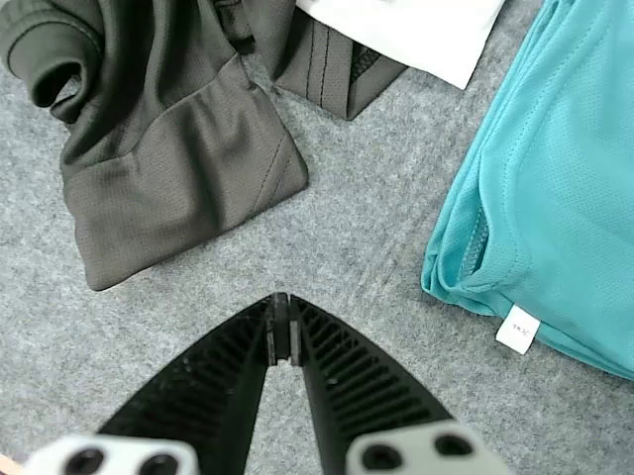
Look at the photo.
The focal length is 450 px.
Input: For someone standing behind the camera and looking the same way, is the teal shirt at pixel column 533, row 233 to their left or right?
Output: Right.
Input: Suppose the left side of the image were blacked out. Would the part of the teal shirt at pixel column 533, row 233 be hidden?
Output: No.
